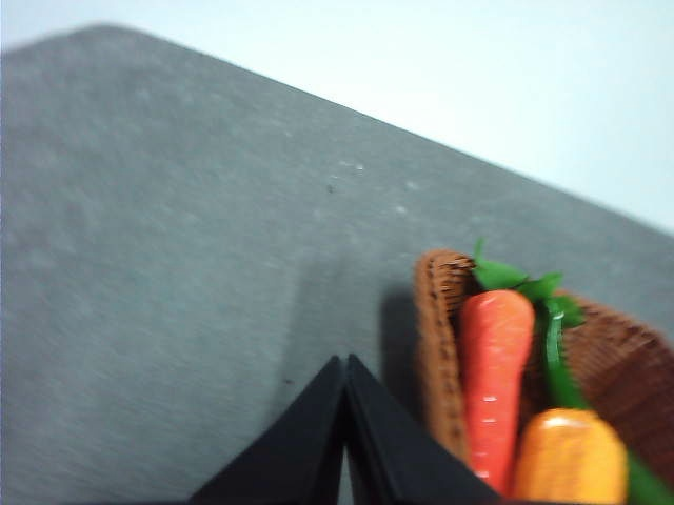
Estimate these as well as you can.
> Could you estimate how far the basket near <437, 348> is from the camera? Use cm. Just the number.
23.0
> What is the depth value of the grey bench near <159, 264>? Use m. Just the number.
0.304
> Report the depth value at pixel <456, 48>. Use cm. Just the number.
66.5
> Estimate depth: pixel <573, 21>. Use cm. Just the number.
64.1
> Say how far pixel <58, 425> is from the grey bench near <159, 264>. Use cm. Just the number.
12.0
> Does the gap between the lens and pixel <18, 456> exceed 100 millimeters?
Yes.
